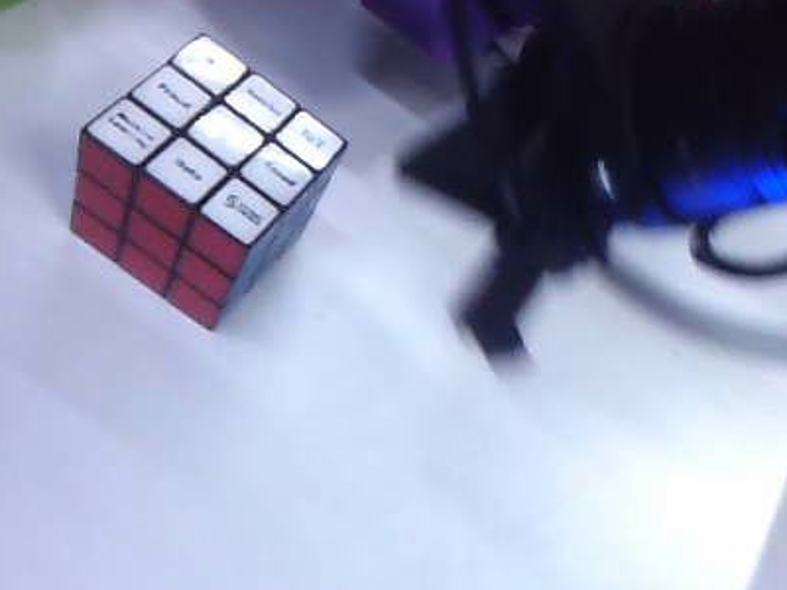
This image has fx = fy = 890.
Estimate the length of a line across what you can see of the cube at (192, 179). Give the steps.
True size: about 7.6 cm
Opposite edges: (126, 269), (266, 82)
Size in pixels = sqrt((266 - 126)^2 + (269 - 82)^2) = 234 px
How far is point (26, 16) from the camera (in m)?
0.32
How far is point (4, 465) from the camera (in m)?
0.26
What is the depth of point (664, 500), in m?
0.36
